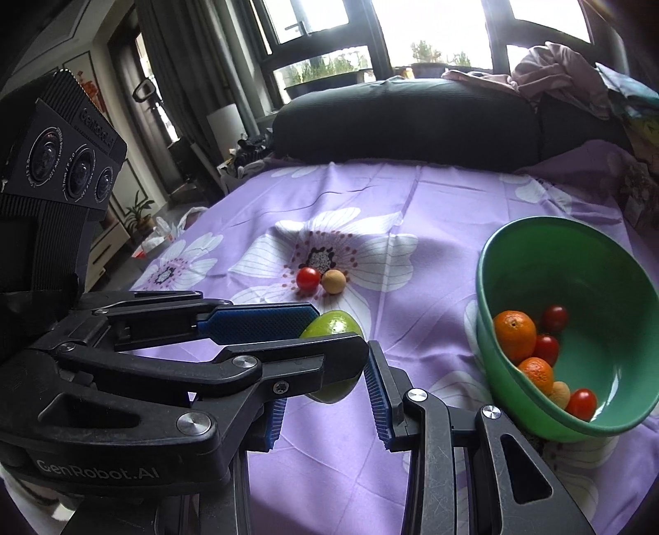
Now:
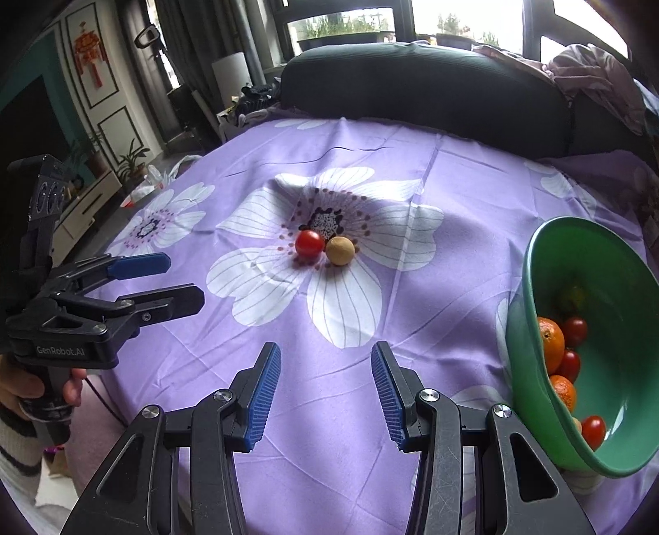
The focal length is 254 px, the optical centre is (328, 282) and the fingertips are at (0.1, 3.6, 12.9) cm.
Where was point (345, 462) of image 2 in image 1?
[345, 447]
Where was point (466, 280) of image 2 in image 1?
[439, 291]
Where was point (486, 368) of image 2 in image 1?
[458, 357]
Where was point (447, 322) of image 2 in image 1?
[424, 327]
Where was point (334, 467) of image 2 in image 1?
[335, 451]
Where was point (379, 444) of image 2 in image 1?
[374, 431]
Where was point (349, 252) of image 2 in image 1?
[341, 282]
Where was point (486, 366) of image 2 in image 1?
[458, 355]
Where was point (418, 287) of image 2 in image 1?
[400, 303]
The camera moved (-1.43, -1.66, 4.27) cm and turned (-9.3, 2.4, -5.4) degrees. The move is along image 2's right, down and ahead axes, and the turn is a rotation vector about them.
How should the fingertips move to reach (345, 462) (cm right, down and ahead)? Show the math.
In image 1: (345, 447)
Lens distortion: too large to triangulate
Depth by eye ≈ 12.2 cm
Right of the camera ≈ 1.0 cm
Down from the camera ≈ 10.6 cm
From the fingertips = (right, down, depth) - fingertips = (1.0, 10.6, 12.2) - (0.1, 3.6, 12.9) = (0.9, 7.0, -0.7) cm
If I closed now, would that point be between the fingertips? no
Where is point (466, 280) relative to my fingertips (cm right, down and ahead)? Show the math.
In image 1: (439, 291)
Lens distortion: too large to triangulate
Depth by eye ≈ 17.7 cm
Right of the camera ≈ 10.7 cm
Down from the camera ≈ -0.2 cm
From the fingertips = (right, down, depth) - fingertips = (10.7, -0.2, 17.7) - (0.1, 3.6, 12.9) = (10.6, -3.8, 4.8) cm
If I closed now, would that point be between the fingertips? no
